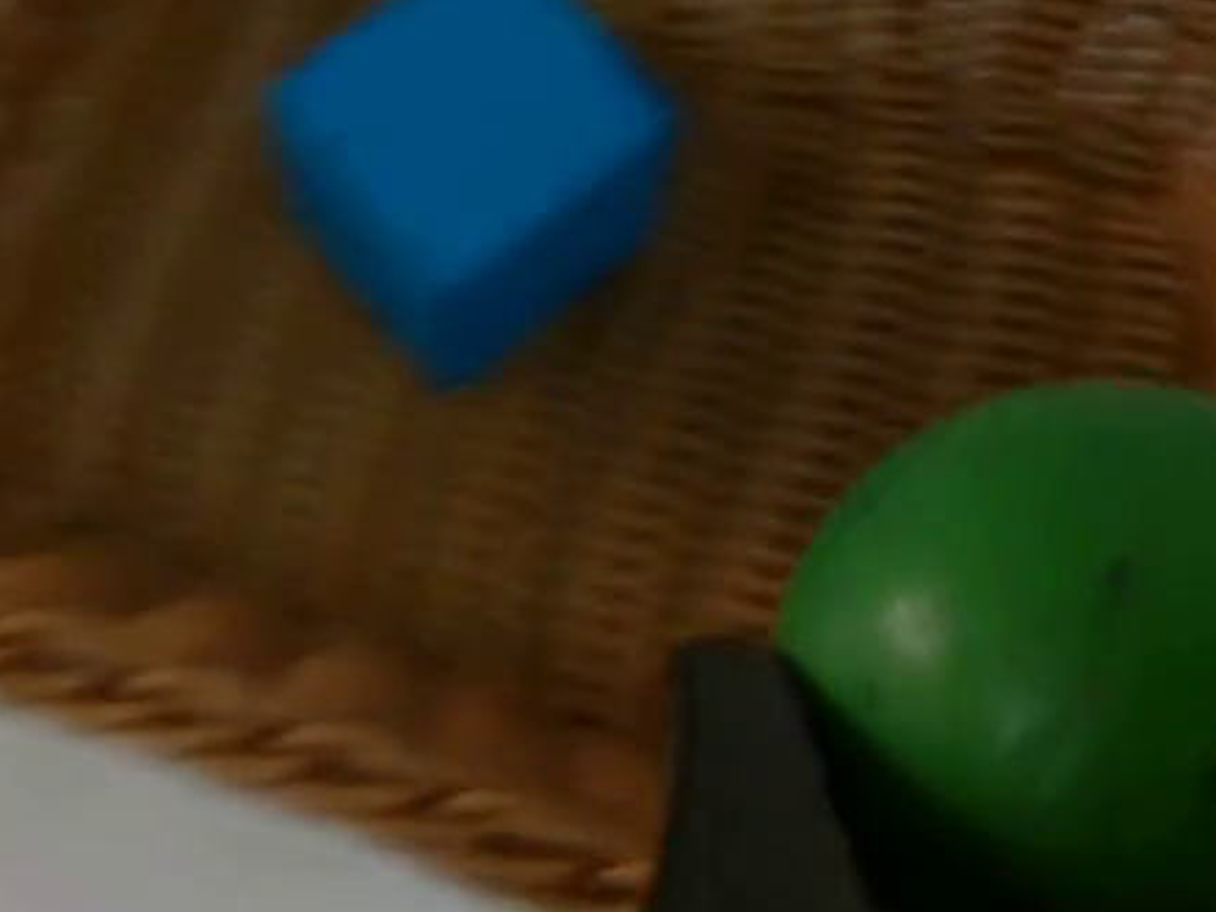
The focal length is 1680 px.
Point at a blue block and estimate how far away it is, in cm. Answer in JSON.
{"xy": [473, 145], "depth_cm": 27.9}
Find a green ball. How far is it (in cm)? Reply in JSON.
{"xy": [1062, 628], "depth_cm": 9.5}
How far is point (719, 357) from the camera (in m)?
0.317
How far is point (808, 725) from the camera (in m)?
0.103
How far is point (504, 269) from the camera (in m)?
0.277
